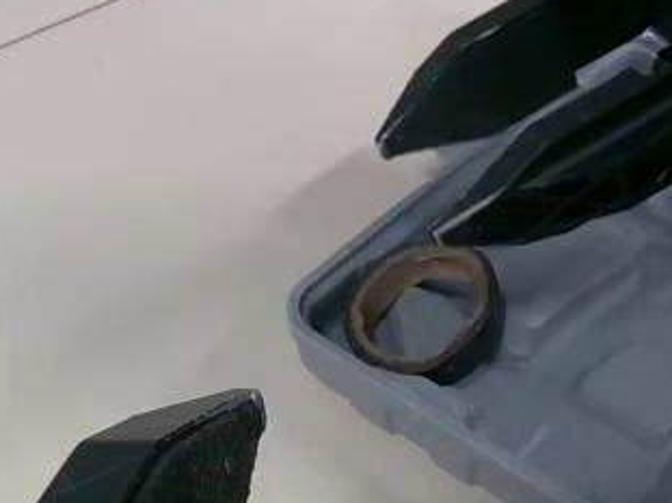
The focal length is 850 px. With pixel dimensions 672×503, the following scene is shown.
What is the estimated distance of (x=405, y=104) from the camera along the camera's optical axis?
20.7 cm

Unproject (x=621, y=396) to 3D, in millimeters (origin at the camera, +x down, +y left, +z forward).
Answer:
(38, -75, 216)

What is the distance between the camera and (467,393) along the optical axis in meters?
0.22

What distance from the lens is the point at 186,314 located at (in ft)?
0.81

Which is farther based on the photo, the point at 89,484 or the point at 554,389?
the point at 554,389

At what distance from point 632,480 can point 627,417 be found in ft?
0.06

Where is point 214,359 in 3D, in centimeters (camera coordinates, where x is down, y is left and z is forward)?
(2.9, 3.2, 23.5)

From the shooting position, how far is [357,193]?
0.937 ft

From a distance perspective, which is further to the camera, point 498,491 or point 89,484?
point 498,491

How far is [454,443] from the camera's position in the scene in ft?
0.65

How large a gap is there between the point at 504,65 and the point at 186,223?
4.54 inches

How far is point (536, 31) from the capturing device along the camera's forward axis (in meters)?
0.20

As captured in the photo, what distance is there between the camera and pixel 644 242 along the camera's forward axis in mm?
257

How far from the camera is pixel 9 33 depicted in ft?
1.17

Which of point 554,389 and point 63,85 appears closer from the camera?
point 554,389

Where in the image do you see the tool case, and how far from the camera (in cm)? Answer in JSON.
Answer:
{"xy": [647, 400], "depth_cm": 21.5}

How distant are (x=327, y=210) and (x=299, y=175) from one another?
20mm

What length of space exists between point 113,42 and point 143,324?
0.15 metres
